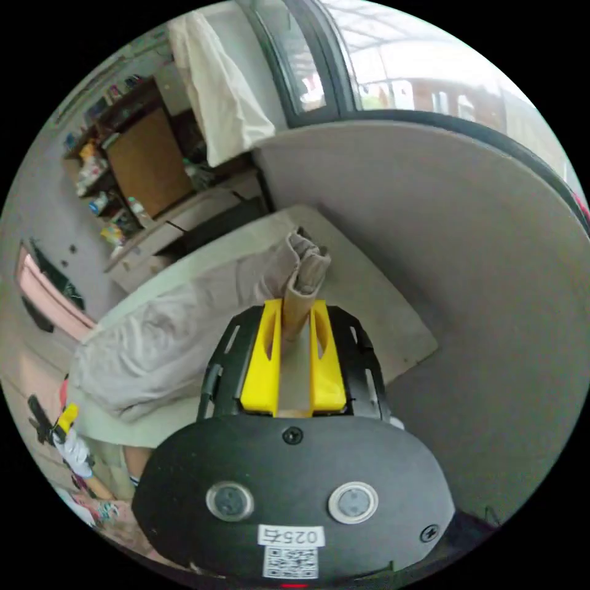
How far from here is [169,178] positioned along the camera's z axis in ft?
2.85

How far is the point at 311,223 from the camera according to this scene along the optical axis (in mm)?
363

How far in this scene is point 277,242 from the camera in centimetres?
33.9

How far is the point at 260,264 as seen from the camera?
0.30 m
